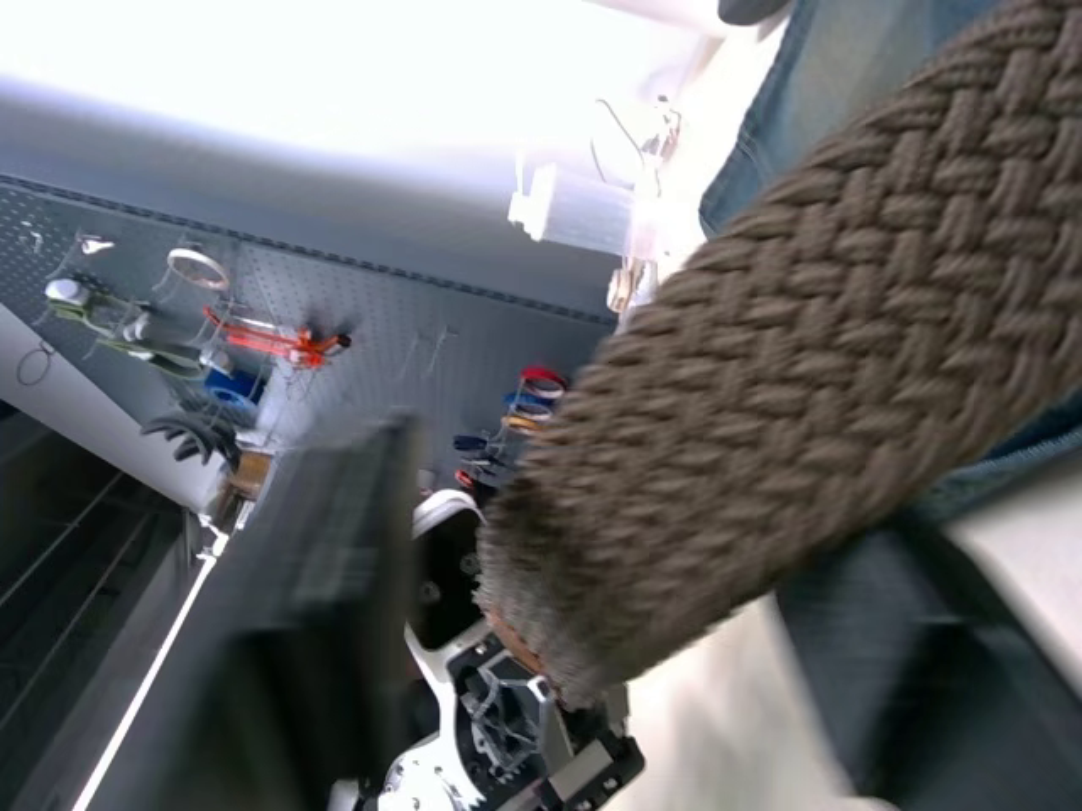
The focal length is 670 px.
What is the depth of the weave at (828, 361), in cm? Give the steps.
Physical size ≈ 3.2 cm
Endpoints: (724, 231), (927, 484)
Size in the image = √((927 − 724)² + (484 − 231)²) = 324 px
Distance = focal length × physical size / size in the image = 670 × 3.2 / 324 = 6.6 cm
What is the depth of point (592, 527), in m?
0.075
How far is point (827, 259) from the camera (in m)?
0.064
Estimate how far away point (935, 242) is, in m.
0.062
